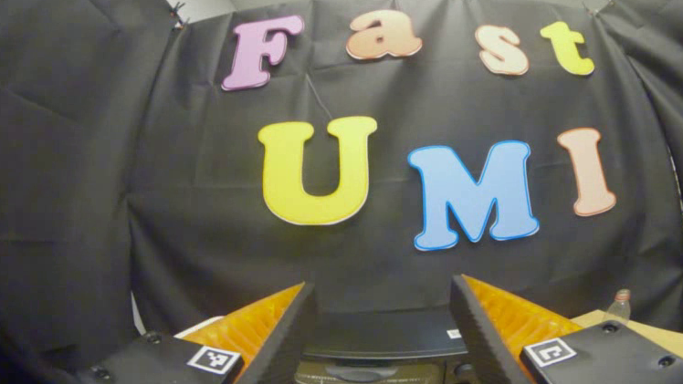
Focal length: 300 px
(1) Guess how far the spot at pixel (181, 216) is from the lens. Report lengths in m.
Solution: The spot at pixel (181, 216) sits 0.837m from the camera.
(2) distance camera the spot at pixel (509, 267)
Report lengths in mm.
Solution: From where the picture was taken, the spot at pixel (509, 267) is about 694mm away.
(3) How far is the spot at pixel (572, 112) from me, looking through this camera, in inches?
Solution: The distance from the camera to the spot at pixel (572, 112) is 28.7in.
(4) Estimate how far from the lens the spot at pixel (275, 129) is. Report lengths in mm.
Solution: From the lens, the spot at pixel (275, 129) is about 855mm away.
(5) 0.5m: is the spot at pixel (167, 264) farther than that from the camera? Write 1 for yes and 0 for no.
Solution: 1
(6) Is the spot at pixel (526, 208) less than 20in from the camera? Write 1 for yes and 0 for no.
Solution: 0
